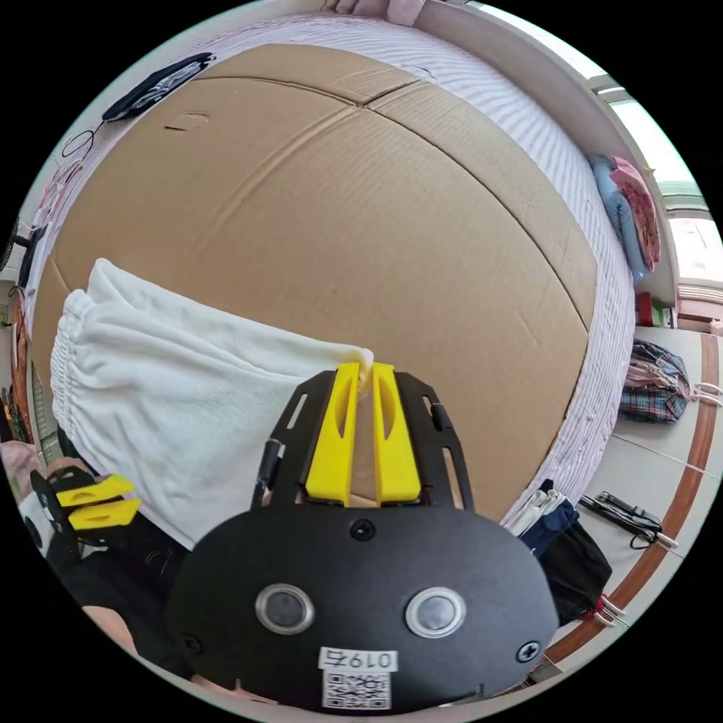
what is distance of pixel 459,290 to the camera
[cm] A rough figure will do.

41

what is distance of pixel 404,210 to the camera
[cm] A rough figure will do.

36

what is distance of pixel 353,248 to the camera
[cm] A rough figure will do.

36

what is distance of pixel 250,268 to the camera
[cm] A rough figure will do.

32

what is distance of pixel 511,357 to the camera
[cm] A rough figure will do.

47

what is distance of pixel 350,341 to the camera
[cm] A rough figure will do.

38

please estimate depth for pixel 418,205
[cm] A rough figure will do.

36

